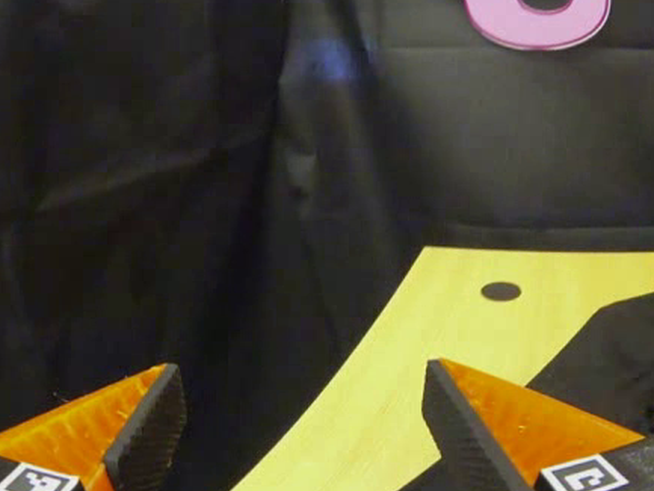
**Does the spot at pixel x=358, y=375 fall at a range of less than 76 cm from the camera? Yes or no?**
yes

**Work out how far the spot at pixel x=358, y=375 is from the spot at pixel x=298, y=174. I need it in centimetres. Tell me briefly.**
The spot at pixel x=358, y=375 and the spot at pixel x=298, y=174 are 52.5 cm apart.

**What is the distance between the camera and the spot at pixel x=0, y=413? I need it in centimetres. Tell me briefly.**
The spot at pixel x=0, y=413 lies at roughly 32.0 cm from the camera.

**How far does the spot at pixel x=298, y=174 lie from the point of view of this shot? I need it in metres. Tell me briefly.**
The range from the camera to the spot at pixel x=298, y=174 is 0.871 m.

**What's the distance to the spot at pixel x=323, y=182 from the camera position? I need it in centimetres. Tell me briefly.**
The distance between the lens and the spot at pixel x=323, y=182 is 90.2 cm.

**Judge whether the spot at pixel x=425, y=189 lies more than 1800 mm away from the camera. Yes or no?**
no

